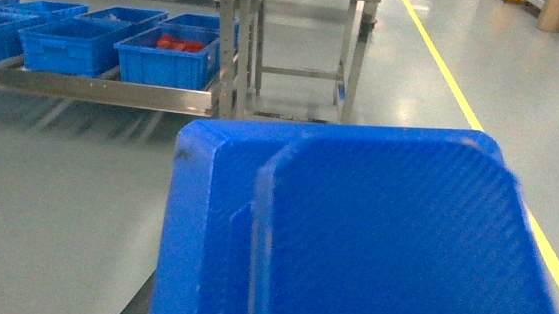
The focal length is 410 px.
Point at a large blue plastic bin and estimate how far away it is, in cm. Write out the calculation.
Location: (145, 64)
Opposite edges: (118, 49), (215, 61)
Size in the image = √((215 - 118)² + (61 - 49)²) = 98 px
Real size ≈ 38.4 cm
Distance from the camera = focal length × real size / size in the image = 410 × 38.4 / 98 = 160.7 cm
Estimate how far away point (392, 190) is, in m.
0.068
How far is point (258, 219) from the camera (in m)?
0.063
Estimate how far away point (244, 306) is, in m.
0.066
